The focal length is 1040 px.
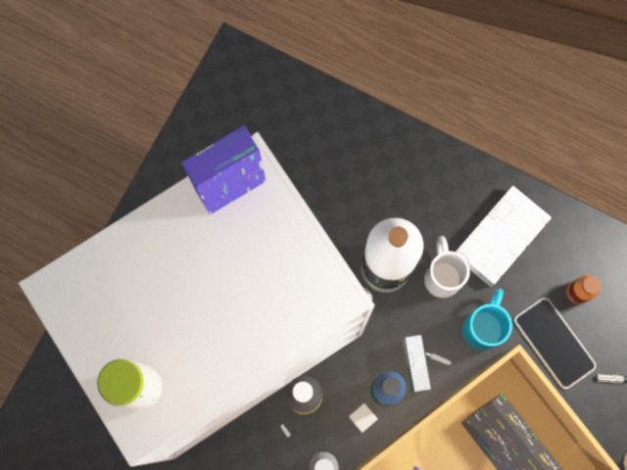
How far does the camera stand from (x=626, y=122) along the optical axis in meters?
2.782

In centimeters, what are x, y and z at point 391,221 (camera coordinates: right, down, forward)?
(12.3, -2.1, 163.5)

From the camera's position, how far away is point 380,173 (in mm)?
1906

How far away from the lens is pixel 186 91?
76.27 inches

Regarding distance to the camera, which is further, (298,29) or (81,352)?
(298,29)

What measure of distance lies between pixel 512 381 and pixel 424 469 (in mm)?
220

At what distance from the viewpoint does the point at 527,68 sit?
2813 mm

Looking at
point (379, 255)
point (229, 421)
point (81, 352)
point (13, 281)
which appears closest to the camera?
point (81, 352)

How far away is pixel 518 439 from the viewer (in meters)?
1.729

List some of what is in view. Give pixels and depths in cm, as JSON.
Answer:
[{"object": "box", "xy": [503, 236], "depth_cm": 184.4}, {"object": "mug", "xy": [446, 271], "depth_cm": 186.7}]

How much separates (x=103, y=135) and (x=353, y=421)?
4.319 feet

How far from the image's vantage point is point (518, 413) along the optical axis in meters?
1.759

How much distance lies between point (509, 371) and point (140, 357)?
2.373 ft

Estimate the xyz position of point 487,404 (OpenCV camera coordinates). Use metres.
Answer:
(0.293, 0.286, 1.746)

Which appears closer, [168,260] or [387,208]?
[168,260]

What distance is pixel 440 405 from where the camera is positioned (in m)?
1.733

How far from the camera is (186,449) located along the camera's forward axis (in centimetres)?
180.6

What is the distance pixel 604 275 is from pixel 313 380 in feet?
1.900
